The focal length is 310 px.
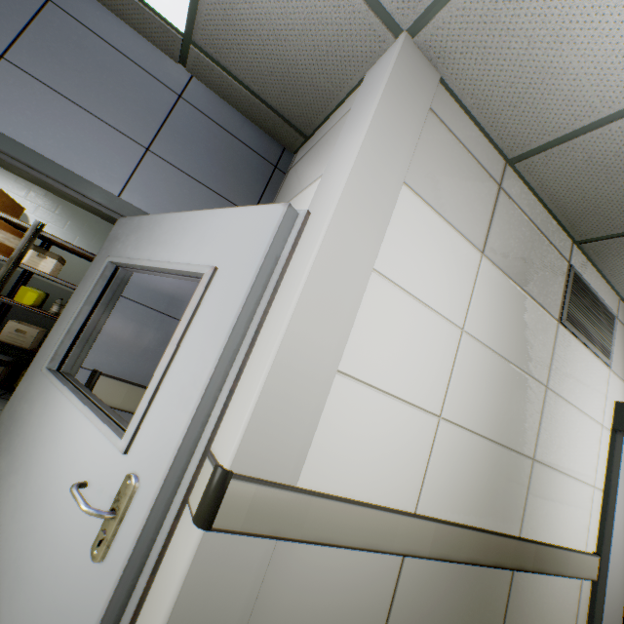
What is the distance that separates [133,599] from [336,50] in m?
2.50

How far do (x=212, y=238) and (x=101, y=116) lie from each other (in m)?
1.55

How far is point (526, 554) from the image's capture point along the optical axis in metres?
1.90

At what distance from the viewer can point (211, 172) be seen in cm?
234

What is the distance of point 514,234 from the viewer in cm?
206

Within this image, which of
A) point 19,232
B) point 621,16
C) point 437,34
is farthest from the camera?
point 19,232

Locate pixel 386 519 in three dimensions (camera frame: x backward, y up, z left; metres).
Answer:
(-1.37, -0.91, -0.33)

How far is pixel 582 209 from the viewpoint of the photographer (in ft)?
7.03

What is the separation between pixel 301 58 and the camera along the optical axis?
188 cm

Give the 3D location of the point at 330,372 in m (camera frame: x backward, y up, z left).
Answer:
(-1.28, -0.25, -0.07)

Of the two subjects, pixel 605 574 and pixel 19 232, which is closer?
pixel 605 574

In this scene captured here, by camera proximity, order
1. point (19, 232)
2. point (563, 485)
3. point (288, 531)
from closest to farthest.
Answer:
point (288, 531), point (563, 485), point (19, 232)

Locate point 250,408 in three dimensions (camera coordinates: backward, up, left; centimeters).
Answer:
(-111, -34, 22)

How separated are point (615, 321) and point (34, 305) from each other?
6.83 metres

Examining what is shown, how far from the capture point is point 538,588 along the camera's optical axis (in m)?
2.05

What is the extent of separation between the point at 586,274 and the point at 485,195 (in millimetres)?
1436

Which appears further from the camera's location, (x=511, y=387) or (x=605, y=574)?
(x=605, y=574)

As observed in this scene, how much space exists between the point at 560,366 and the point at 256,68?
2976mm

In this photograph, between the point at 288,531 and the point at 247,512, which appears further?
the point at 288,531

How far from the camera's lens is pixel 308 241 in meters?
1.37

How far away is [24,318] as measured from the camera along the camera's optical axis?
4617 mm

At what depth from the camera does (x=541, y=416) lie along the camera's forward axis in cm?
214

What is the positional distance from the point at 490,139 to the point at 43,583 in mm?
2869
